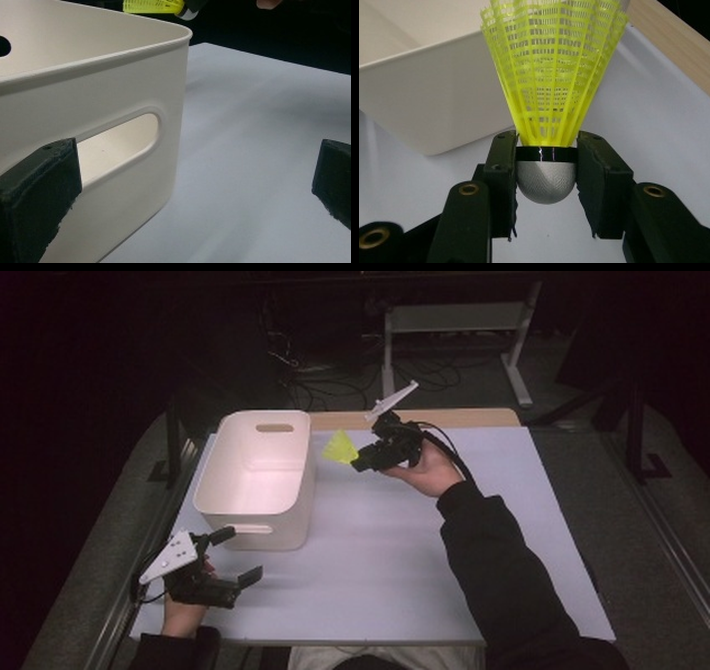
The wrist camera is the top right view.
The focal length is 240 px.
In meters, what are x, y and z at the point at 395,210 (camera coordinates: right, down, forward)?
(-0.144, 0.082, 0.244)

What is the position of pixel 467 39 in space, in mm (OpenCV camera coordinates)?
(-43, -59, 153)

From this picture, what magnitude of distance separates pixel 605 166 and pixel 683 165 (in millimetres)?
230

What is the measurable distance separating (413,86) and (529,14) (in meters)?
0.118

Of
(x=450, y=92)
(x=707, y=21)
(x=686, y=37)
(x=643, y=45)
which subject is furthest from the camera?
(x=707, y=21)

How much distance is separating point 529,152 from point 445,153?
0.682 feet

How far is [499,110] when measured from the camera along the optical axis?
0.787ft

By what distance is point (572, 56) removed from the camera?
88 millimetres

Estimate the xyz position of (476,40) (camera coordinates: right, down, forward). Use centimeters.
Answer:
(-3.8, -5.9, 15.6)

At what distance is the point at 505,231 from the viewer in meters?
0.076

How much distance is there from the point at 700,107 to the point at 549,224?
0.226 metres

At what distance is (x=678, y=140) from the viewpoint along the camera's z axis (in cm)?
27.5

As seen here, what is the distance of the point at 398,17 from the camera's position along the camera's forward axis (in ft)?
0.943

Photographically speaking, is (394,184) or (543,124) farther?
(394,184)

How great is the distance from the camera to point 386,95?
16.6cm

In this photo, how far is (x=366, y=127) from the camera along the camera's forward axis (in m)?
0.294

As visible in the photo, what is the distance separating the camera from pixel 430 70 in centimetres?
16.2

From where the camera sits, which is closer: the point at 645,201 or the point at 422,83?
the point at 645,201

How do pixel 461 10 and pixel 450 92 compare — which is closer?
pixel 450 92

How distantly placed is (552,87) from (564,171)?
0.032m

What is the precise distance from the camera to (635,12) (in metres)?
0.419

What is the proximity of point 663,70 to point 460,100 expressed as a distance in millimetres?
266

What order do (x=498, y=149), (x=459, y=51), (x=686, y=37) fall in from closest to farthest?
(x=498, y=149)
(x=459, y=51)
(x=686, y=37)
